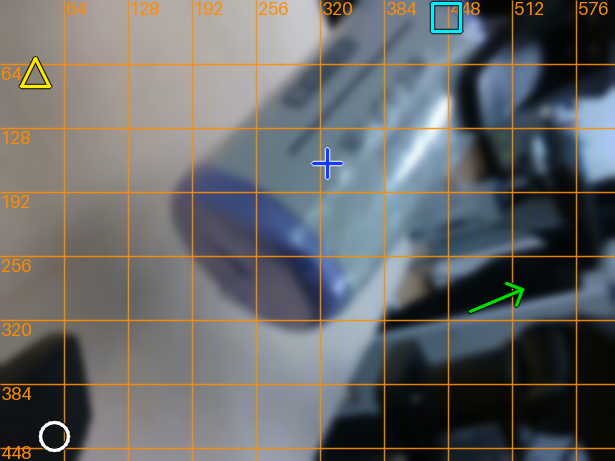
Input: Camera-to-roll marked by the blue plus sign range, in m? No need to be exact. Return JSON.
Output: {"value_m": 0.17}
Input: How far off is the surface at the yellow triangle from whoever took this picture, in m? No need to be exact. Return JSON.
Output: {"value_m": 0.33}
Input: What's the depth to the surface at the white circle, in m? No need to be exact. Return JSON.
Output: {"value_m": 0.11}
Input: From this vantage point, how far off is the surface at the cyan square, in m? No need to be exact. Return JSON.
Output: {"value_m": 0.20}
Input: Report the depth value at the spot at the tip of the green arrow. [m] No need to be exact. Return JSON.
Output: {"value_m": 1.02}
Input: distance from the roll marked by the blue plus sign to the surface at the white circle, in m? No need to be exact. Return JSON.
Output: {"value_m": 0.10}
